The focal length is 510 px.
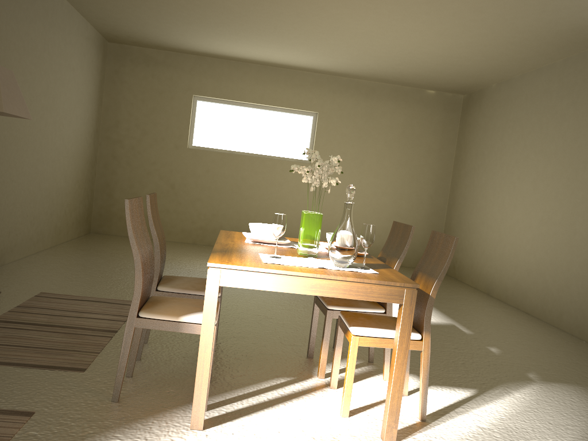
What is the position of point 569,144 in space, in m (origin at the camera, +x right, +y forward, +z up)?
(3.02, 5.58, 0.83)

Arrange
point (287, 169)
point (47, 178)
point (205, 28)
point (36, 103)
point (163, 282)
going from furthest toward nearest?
1. point (287, 169)
2. point (205, 28)
3. point (47, 178)
4. point (36, 103)
5. point (163, 282)

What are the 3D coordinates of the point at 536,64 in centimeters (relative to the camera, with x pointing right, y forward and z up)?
(298, 626, 192)

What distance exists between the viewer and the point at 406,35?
5.74 meters

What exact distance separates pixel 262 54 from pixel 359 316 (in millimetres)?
5489

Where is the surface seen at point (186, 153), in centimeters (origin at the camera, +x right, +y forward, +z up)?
(-172, 816, 108)

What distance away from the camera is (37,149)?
18.6ft

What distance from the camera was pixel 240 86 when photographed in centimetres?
815

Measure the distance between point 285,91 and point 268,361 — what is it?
5714 mm

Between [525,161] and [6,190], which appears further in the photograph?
[525,161]

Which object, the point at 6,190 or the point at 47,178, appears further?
the point at 47,178

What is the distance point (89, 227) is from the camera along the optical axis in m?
8.05

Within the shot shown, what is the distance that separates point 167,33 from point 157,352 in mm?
5064

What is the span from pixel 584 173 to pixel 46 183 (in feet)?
19.7

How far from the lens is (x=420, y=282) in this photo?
2881mm

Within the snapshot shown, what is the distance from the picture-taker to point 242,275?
233cm

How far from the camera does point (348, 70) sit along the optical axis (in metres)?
7.82

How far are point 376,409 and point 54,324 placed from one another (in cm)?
229

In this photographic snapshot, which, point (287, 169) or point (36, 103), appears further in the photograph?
point (287, 169)

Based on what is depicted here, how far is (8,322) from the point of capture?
3487 millimetres

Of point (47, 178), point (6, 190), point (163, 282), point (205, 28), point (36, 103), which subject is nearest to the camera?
point (163, 282)

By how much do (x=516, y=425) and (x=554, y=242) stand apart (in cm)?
335

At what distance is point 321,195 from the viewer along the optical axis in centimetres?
844
